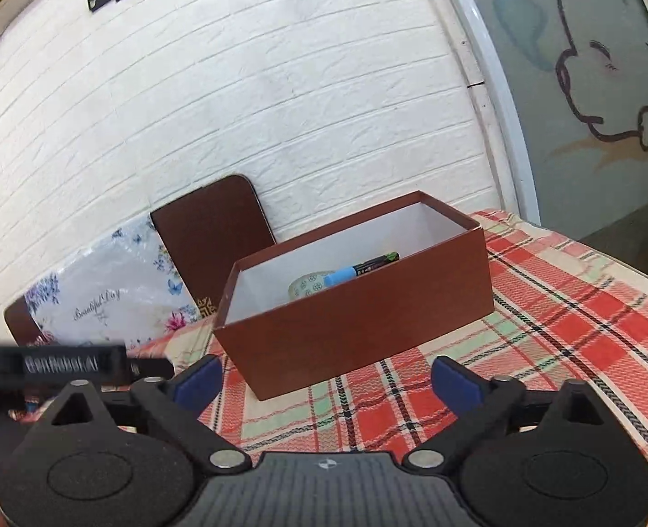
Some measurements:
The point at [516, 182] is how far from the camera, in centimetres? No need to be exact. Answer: Looking through the camera, the point at [516, 182] is about 63 cm away.
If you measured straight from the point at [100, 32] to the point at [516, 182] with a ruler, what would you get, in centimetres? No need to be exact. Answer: A straight line from the point at [100, 32] to the point at [516, 182] would be 97 cm long.
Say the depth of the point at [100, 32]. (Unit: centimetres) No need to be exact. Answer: The camera sees the point at [100, 32] at a depth of 49 cm.
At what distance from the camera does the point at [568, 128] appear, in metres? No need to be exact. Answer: The depth of the point at [568, 128] is 0.60 m.
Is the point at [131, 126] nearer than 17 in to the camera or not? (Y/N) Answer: N
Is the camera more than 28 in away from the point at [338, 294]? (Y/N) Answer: N
